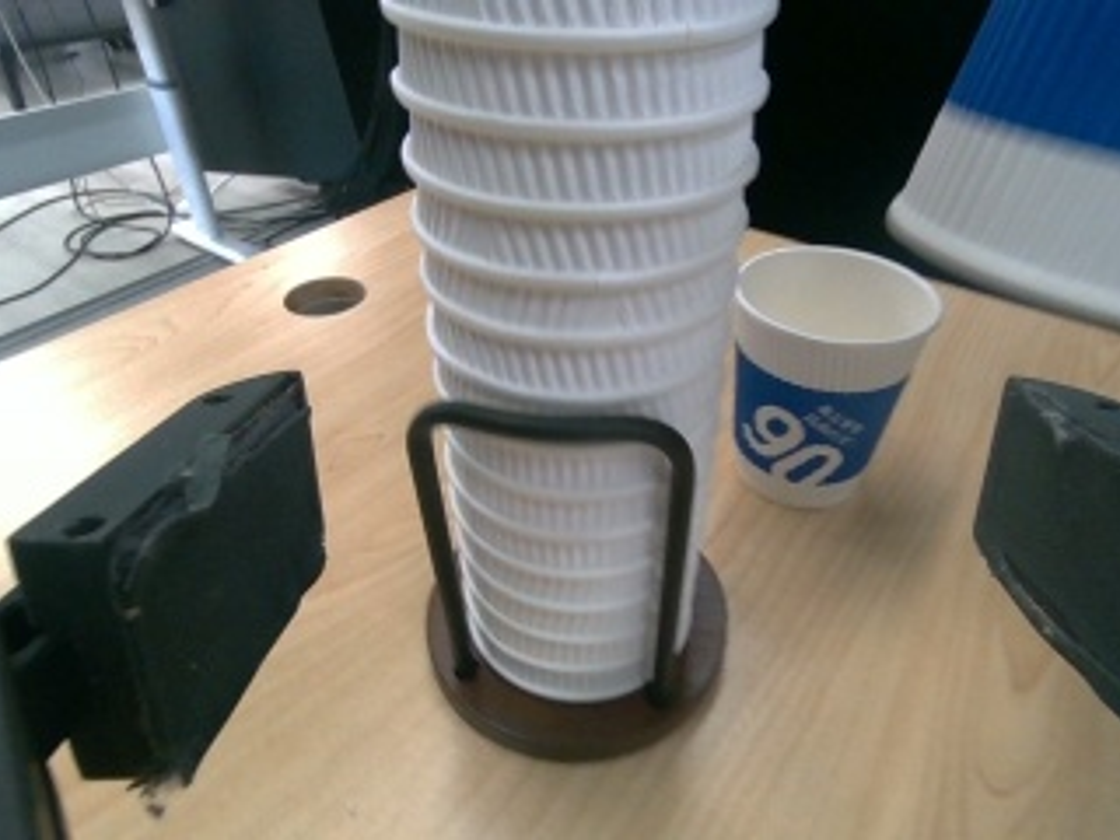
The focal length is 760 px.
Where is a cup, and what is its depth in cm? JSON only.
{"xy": [834, 306], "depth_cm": 32.7}
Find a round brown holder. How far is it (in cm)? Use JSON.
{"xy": [558, 729], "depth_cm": 23.7}
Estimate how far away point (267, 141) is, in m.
1.93
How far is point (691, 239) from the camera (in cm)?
15.5
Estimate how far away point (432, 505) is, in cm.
20.0
